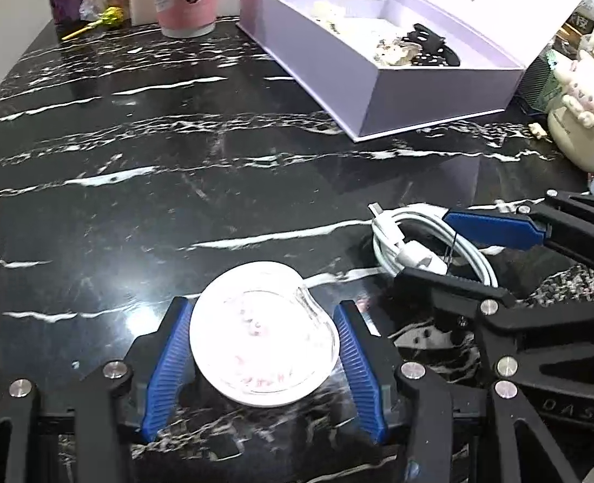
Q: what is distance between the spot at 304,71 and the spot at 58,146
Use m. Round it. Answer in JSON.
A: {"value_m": 0.20}
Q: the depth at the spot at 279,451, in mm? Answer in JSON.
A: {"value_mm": 114}
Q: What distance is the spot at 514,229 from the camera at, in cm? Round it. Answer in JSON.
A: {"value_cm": 14}
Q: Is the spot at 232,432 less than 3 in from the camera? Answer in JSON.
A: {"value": false}
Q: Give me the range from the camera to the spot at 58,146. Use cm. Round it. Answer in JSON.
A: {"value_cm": 18}
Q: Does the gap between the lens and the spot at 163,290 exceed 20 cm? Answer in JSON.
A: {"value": false}
